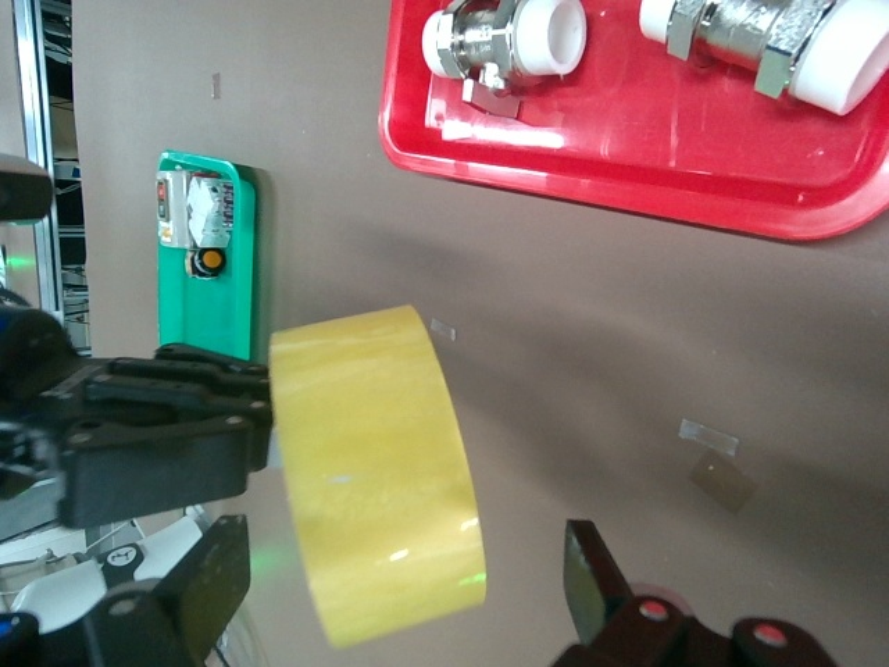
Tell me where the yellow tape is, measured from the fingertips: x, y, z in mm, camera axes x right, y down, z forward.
(-9, -5, 5)
